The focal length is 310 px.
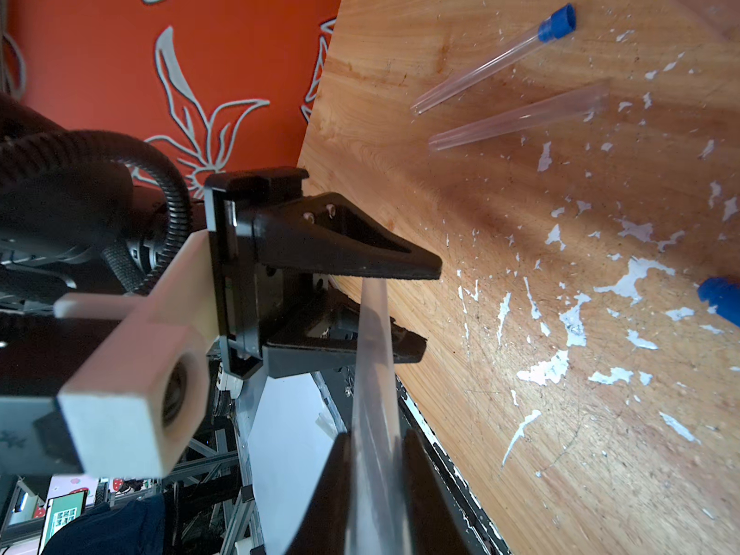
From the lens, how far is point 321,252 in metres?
0.139

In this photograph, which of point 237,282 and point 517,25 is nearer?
point 237,282

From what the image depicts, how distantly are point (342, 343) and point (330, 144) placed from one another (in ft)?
1.390

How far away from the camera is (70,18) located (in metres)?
0.431

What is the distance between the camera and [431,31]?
0.328 meters

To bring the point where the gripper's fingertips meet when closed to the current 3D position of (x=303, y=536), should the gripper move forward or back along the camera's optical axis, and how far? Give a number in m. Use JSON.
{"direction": "back", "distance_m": 0.035}

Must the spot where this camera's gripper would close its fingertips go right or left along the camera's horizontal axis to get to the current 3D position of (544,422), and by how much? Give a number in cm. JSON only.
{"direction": "right", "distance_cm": 11.3}

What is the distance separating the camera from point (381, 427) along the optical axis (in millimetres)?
85

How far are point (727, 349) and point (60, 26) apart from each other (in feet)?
2.459

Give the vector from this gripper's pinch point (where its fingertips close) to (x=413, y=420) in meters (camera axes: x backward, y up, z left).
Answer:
(-0.212, -0.083, -0.040)

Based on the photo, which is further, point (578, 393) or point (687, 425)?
point (578, 393)

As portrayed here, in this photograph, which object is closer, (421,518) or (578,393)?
(421,518)

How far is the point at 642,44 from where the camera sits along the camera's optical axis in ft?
0.577

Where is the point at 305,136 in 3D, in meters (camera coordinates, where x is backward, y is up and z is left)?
(-0.593, 0.253, 0.121)

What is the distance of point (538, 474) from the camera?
20.6cm

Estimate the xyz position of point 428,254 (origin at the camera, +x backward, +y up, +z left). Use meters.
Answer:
(-0.156, 0.011, -0.030)

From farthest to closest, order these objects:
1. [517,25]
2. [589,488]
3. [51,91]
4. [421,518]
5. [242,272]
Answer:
[51,91], [517,25], [589,488], [242,272], [421,518]

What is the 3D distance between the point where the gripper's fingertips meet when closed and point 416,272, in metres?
0.073

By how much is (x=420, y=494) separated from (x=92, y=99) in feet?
2.198

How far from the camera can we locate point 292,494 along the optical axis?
51.5cm

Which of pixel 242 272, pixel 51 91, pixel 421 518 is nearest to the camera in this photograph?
pixel 421 518

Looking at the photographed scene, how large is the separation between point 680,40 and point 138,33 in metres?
0.638

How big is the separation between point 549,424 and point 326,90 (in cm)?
55.1

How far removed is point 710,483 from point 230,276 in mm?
243

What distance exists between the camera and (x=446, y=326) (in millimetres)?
280

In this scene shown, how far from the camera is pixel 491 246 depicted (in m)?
0.248

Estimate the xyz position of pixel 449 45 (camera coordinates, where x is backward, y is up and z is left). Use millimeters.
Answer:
(-304, 217, -80)
